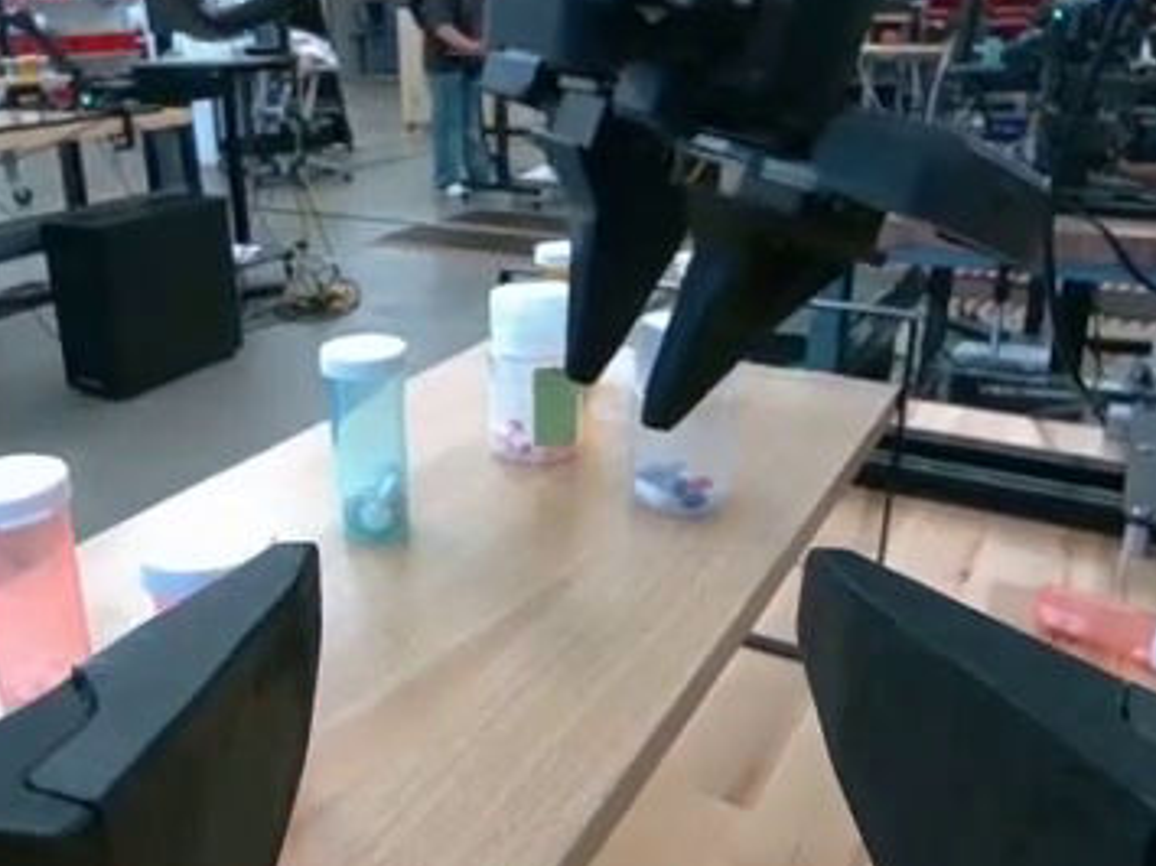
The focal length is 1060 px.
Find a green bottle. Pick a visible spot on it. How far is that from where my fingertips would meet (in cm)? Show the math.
Where the fingertips would meet: at (583, 600), depth ≈ 11.0 cm
Green bottle: at (366, 434), depth ≈ 32.6 cm
Forward = object depth - fingertip depth = 32.6 - 11.0 = 21.6 cm
Right of the fingertips ≈ -4.7 cm
Down from the fingertips ≈ -1.3 cm
Total distance = √(forward² + right² + down²) = √(21.6² + (-4.7)² + (-1.3)²) = 22.1 cm
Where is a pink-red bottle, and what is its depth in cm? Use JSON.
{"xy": [21, 571], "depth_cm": 23.8}
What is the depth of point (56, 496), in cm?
23.9
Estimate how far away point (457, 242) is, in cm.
503.4
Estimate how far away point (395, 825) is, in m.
0.218
